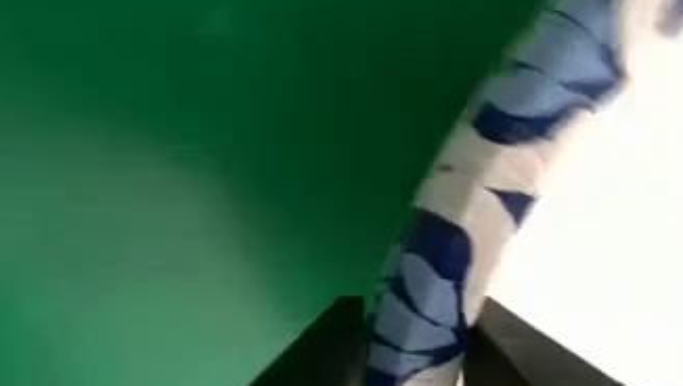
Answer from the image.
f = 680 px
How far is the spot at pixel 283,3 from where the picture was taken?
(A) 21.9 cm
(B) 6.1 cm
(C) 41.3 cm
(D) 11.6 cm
D

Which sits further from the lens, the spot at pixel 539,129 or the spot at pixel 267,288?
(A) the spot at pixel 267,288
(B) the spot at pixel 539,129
A

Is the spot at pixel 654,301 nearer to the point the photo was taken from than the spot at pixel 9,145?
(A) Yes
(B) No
B

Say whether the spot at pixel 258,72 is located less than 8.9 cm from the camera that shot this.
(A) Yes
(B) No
B

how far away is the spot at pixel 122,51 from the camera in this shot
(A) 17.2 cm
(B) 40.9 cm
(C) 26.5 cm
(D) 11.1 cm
D

